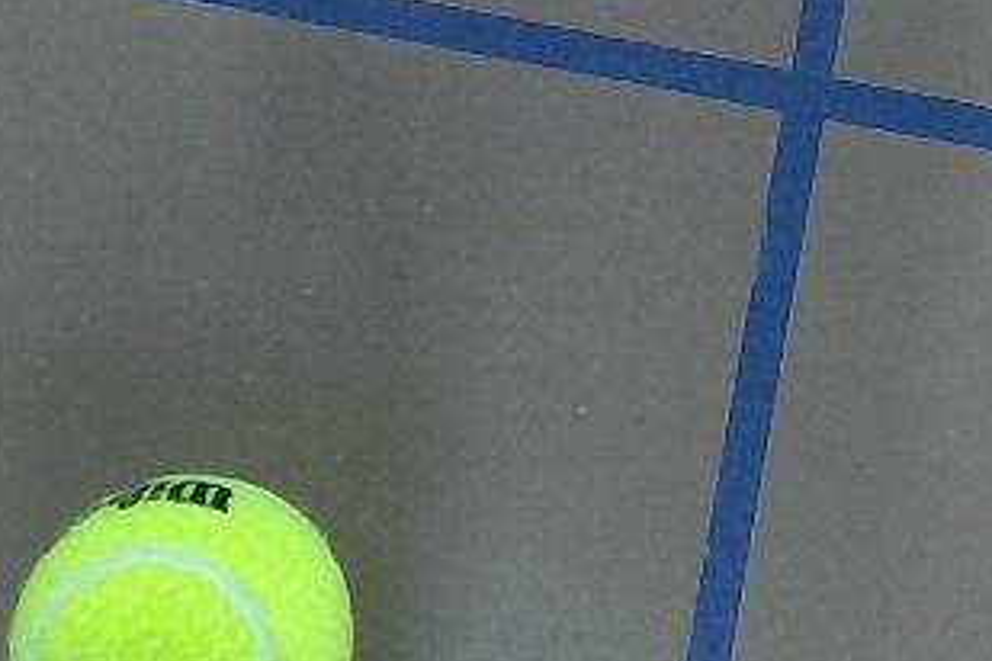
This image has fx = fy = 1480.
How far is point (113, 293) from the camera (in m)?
0.350
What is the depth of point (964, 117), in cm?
35.4
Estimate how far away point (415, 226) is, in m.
0.352
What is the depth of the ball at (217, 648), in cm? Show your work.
True size ≈ 6.7 cm
Opposite edges: (11, 648), (351, 648)
Size in the image = 351 - 11 = 340 px
Depth = focal length * true size / size in the image = 1480 * 6.7 / 340 = 29.2 cm
